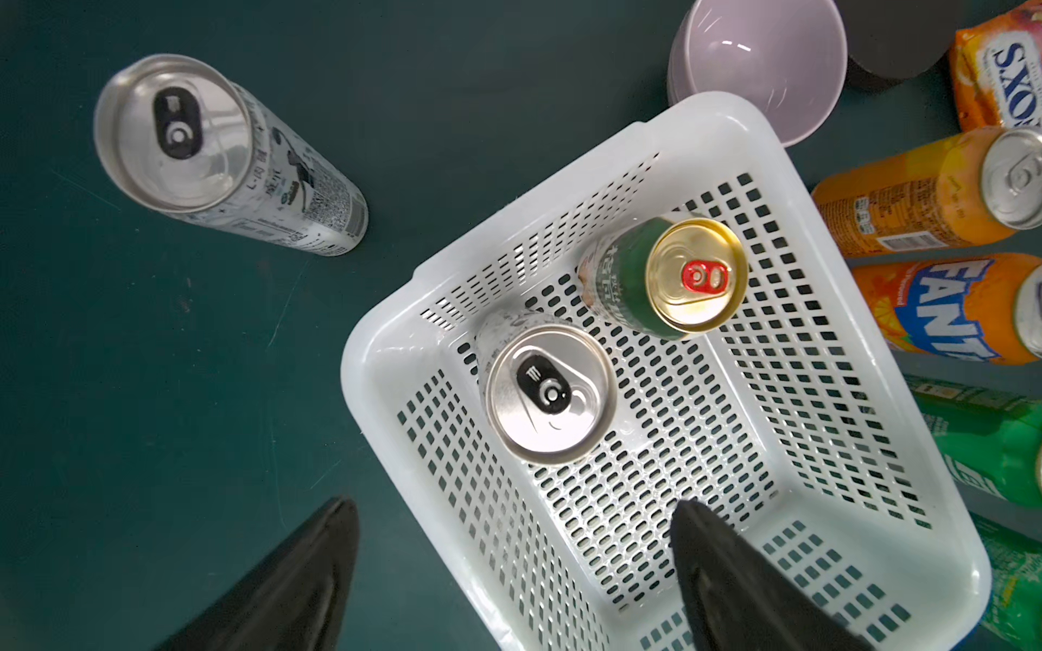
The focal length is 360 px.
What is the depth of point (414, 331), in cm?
21.3
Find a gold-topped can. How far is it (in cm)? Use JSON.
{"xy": [664, 274], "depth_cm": 18.2}
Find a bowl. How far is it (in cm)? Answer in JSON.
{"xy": [765, 50], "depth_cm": 25.9}
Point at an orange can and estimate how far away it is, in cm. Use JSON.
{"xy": [906, 195], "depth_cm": 22.3}
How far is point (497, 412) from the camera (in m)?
0.146
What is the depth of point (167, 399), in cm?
27.0
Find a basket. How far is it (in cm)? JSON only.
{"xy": [768, 421], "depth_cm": 28.9}
